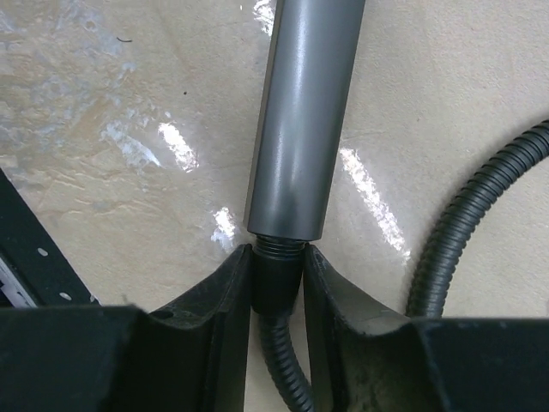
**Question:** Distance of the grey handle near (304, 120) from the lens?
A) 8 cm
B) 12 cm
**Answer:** B)

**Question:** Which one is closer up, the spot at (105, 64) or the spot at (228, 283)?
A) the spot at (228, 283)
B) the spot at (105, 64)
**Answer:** A)

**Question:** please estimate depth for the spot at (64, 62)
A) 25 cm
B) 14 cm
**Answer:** B)

